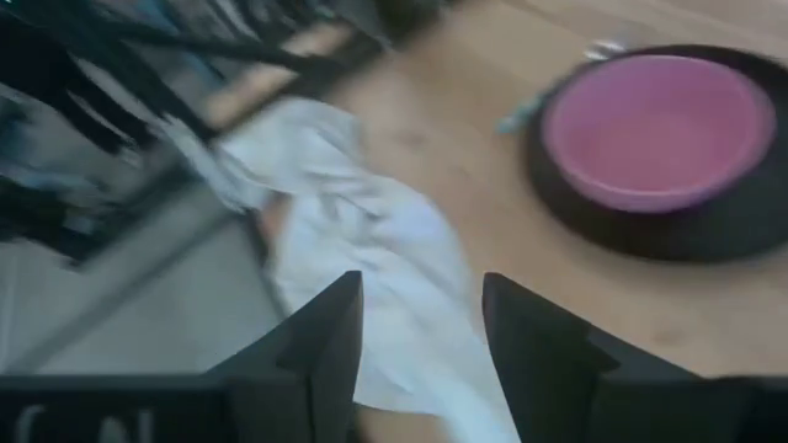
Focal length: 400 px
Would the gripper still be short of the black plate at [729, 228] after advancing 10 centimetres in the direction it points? Yes.
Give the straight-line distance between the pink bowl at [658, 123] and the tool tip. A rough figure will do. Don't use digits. Thirty-eight centimetres.
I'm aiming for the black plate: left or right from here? Right.
